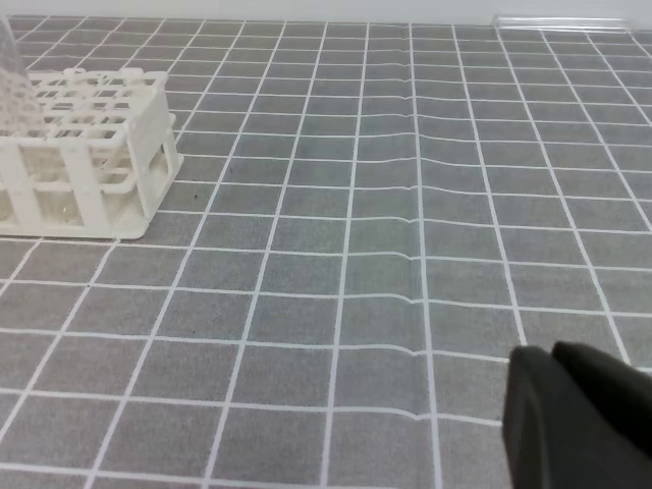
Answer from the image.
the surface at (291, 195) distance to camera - 43 cm.
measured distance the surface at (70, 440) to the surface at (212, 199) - 20 cm.
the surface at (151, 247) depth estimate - 38 cm.
